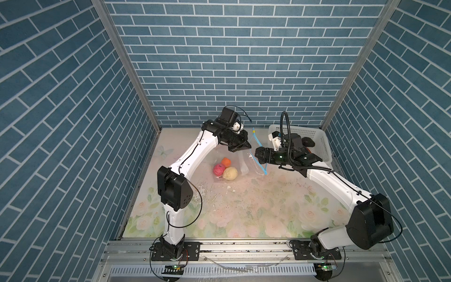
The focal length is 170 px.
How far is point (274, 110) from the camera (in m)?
1.150
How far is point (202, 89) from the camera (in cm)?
102.9
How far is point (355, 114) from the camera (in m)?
0.953
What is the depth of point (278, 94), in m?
1.059
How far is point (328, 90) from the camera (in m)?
1.040
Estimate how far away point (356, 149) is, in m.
0.932
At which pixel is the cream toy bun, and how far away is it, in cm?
(229, 173), 94.1 cm
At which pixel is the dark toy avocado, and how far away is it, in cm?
(307, 141), 109.2 cm
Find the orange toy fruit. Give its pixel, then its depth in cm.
(227, 162), 98.5 cm
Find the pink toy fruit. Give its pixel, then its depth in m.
(218, 170), 0.946 m
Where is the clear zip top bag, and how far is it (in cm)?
(229, 166), 96.1 cm
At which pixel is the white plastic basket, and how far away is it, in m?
(322, 150), 1.035 m
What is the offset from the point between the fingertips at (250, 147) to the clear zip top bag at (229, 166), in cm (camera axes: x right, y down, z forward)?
-10.7, 10.9, 14.7
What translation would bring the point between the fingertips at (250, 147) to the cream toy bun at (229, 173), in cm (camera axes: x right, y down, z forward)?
-10.3, 14.6, 12.7
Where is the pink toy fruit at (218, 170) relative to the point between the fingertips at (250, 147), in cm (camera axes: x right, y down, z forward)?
-16.5, 12.7, 13.2
